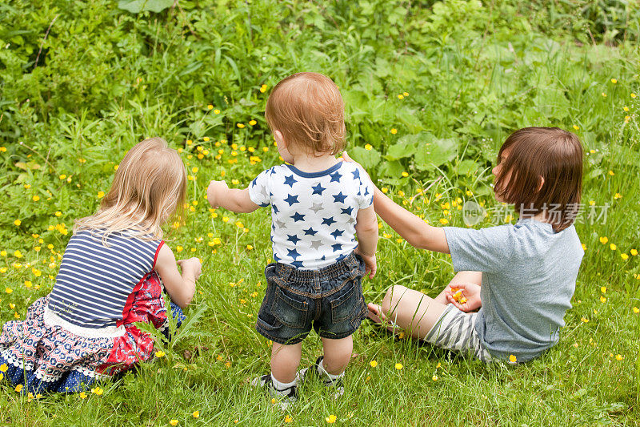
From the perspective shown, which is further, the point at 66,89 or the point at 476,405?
the point at 66,89

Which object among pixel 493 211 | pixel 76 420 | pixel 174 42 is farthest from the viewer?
pixel 174 42

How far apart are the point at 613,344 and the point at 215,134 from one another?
248cm

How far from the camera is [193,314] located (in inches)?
101

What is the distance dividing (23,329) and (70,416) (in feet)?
1.42

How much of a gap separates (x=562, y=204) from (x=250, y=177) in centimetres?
180

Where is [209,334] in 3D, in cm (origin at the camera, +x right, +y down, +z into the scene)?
(-40, 44, 232)

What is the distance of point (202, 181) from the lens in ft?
11.5

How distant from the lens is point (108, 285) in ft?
7.48

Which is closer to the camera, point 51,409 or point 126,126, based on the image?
point 51,409

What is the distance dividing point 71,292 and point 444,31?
11.1ft

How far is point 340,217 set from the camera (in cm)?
196

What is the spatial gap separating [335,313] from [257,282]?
79cm

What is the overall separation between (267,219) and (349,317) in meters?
1.22

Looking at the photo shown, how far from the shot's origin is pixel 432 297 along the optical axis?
9.67 feet

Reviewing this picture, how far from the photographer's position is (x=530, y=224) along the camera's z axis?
2.28 meters

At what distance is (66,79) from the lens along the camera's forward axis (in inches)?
145

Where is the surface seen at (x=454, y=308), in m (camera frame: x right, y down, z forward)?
(0.55, 0.39, 2.61)

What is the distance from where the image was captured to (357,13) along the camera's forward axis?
479 centimetres

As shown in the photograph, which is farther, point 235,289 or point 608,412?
point 235,289

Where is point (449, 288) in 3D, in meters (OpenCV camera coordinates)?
(0.57, 0.33, 2.82)

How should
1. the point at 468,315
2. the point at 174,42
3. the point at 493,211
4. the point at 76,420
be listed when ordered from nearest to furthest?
the point at 76,420, the point at 468,315, the point at 493,211, the point at 174,42

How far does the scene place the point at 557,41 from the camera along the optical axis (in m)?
5.21
